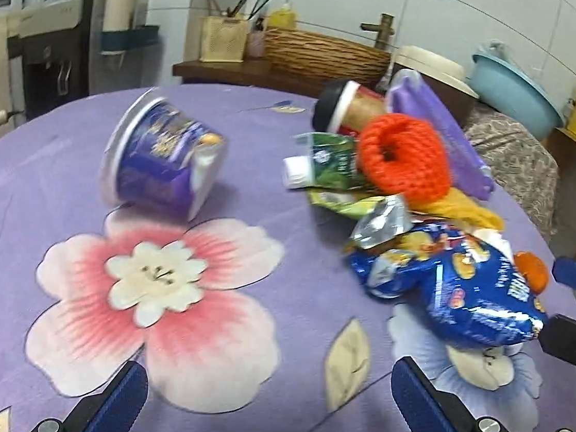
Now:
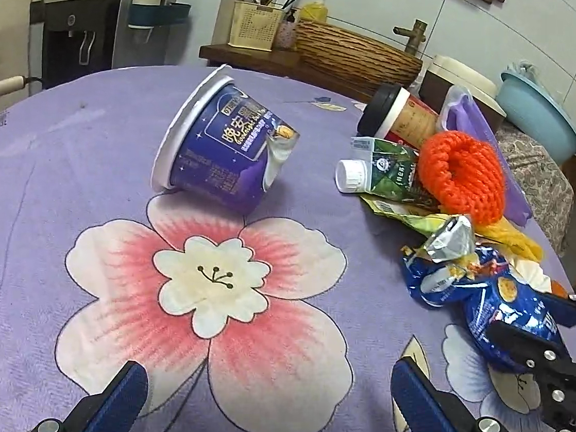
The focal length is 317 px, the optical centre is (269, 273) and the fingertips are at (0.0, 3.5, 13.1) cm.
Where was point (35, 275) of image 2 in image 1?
[11, 287]
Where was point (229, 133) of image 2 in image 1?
[157, 148]
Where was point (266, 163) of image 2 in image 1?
[192, 170]
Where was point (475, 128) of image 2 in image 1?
[421, 109]
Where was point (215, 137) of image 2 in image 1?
[145, 153]
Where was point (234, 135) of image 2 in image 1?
[161, 149]
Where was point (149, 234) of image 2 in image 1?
[104, 244]
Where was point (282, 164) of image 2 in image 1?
[211, 169]
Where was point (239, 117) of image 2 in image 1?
[167, 132]
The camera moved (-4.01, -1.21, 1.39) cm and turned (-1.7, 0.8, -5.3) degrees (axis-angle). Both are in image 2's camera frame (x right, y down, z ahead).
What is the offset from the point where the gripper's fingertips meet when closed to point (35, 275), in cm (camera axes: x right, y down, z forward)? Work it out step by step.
In image 1: (11, 287)
Lens distortion: too large to triangulate
Depth ≈ 13.3 cm
Right of the camera ≈ -12.3 cm
Down from the camera ≈ 0.1 cm
From the fingertips = (right, down, depth) - fingertips = (-12.3, 0.1, 13.3) - (0.0, 3.5, 13.1) = (-12.3, -3.4, 0.2) cm
Would closing now pinch that exact spot? no
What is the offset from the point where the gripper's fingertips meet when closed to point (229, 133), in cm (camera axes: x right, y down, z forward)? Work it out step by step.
In image 1: (157, 148)
Lens distortion: too large to triangulate
Depth ≈ 15.3 cm
Right of the camera ≈ -2.1 cm
Down from the camera ≈ -7.3 cm
From the fingertips = (right, down, depth) - fingertips = (-2.1, -7.3, 15.3) - (0.0, 3.5, 13.1) = (-2.1, -10.8, 2.2) cm
Would closing now pinch that exact spot? no
